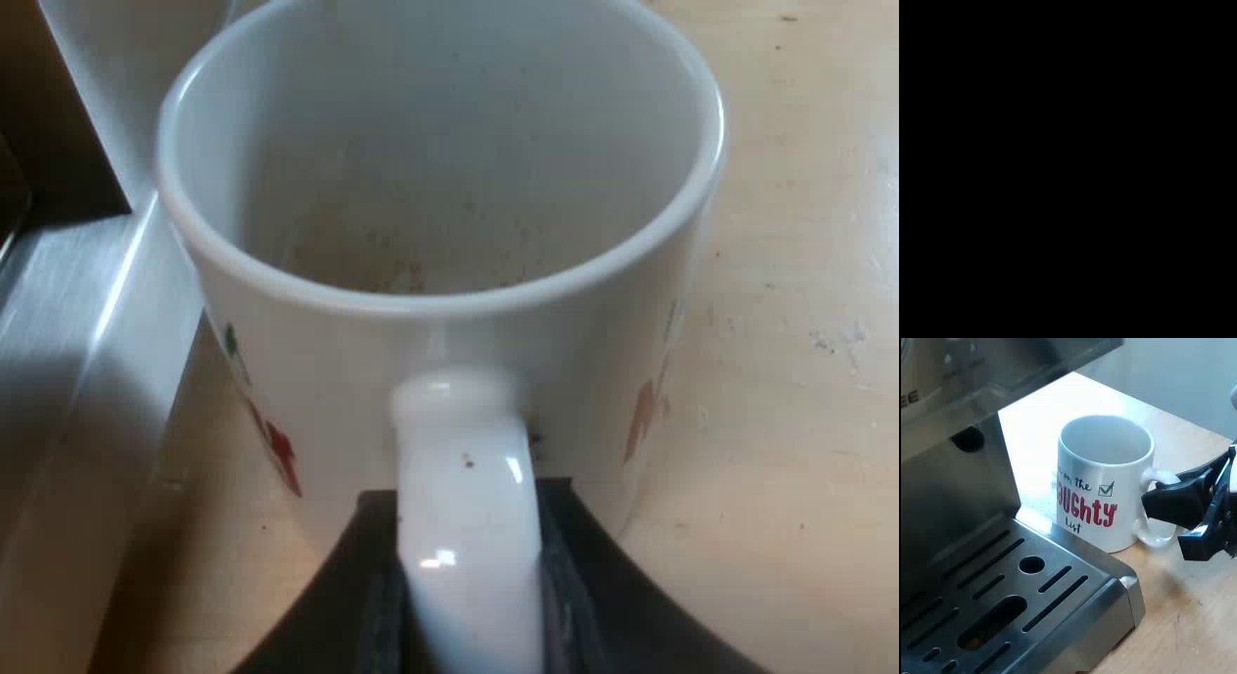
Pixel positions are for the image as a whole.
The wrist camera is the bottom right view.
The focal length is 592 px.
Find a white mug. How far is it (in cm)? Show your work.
Pixel: (1103, 482)
Edges: (1118, 416), (1118, 551)
Size in the image = 551 − 416 = 135 px
Actual size ≈ 11.5 cm
Depth = focal length × actual size ÷ size in the image = 592 × 11.5 ÷ 135 = 50.4 cm
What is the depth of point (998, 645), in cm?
38.2
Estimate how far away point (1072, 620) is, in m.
0.400
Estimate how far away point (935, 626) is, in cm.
38.9
